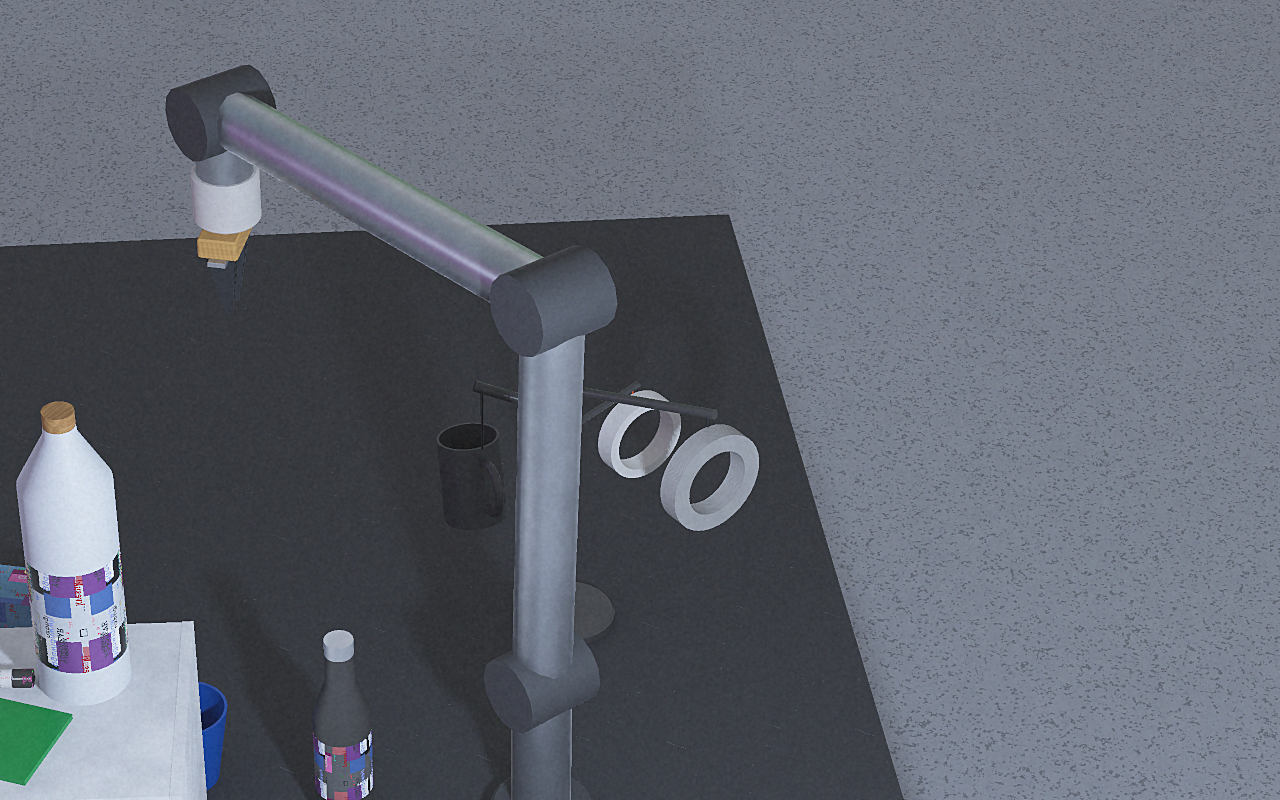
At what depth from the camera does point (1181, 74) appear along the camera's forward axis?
605.0cm

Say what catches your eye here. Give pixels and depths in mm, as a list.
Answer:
- bottle (342, 727): 2981 mm

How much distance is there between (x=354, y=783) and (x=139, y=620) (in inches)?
17.36

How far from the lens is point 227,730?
3.19 m

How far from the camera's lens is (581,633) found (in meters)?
3.32

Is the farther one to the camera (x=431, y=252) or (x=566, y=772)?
(x=566, y=772)

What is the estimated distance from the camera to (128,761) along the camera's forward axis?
2748mm

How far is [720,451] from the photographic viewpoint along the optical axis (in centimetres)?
308.8

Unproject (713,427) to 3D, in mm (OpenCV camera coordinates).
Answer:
(77, 29, 3094)

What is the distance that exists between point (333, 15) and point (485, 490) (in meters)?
3.10

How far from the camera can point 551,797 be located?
118.65 inches

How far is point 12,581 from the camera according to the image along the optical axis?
3235 mm

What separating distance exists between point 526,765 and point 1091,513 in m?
1.99

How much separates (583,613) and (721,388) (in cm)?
51.3

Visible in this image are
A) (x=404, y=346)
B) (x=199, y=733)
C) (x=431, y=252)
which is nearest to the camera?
(x=431, y=252)

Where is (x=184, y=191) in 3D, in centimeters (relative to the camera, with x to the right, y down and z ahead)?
(-85.9, -39.3, 555.9)

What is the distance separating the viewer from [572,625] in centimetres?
290.9

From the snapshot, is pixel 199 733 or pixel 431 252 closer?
pixel 431 252
